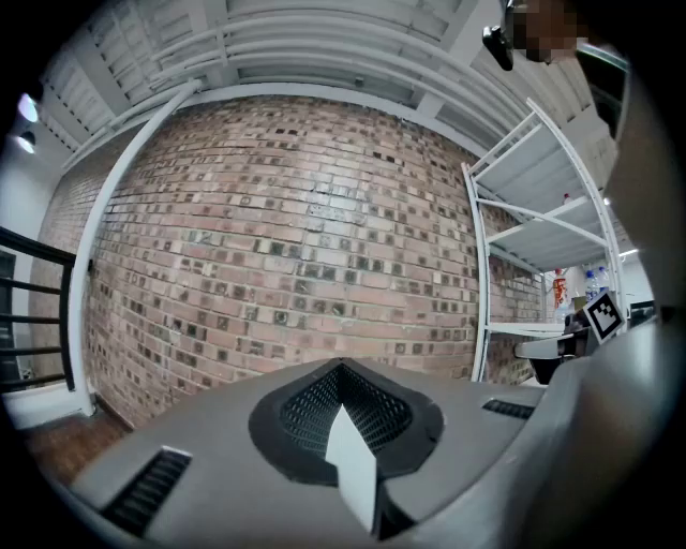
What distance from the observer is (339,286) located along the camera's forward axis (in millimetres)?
581

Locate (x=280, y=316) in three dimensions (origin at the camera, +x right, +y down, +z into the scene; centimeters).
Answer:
(-22.0, 15.5, 52.9)

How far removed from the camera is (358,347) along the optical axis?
0.551m

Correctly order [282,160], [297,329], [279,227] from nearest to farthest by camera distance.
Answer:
[297,329] < [279,227] < [282,160]

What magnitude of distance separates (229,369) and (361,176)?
0.970 metres

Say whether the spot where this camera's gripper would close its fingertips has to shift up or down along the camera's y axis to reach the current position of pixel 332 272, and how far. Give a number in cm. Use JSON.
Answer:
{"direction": "up", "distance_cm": 5.1}

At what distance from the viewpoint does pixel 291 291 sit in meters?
0.551

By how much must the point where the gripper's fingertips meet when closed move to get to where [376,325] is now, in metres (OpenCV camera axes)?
(0.114, 0.144, 0.466)

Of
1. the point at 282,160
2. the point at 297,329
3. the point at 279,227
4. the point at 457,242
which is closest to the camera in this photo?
the point at 297,329

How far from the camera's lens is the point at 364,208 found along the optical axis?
0.659 metres

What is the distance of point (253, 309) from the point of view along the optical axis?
51.8 centimetres

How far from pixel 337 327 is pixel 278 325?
0.206m

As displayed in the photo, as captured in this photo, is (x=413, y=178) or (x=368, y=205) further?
(x=413, y=178)

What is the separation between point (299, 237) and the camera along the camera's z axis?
0.592m

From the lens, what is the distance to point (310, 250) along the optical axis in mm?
589

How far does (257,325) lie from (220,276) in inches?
9.24

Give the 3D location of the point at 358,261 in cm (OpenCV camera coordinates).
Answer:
(5.6, -4.2, 61.1)

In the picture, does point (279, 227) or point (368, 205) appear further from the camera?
point (368, 205)

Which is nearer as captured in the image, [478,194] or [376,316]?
[376,316]

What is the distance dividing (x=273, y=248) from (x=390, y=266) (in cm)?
45.4

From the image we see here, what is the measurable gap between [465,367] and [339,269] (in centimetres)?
76.5

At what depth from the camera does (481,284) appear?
0.638m

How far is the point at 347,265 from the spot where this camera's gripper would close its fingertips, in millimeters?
497

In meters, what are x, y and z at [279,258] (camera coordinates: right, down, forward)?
(-0.235, -0.048, 0.565)

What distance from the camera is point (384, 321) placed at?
22.97 inches

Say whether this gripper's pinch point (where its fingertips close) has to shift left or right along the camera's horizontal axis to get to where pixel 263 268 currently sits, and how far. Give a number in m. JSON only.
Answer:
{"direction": "left", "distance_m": 0.299}

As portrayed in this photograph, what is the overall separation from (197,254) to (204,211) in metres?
0.196
